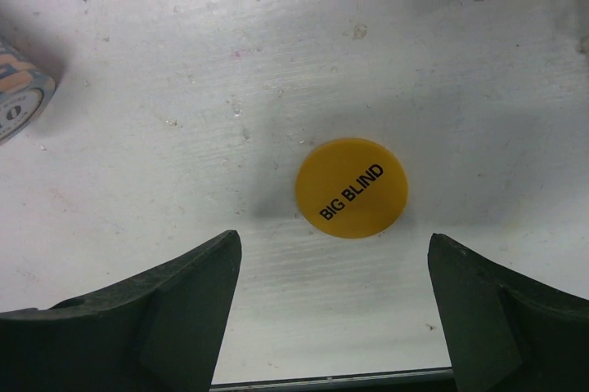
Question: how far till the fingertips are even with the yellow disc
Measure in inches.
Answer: 0.7 inches

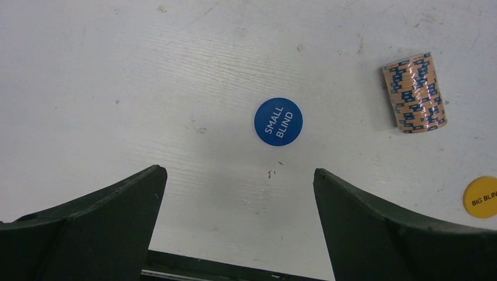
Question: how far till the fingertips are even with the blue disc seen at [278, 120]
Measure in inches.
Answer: 3.9 inches

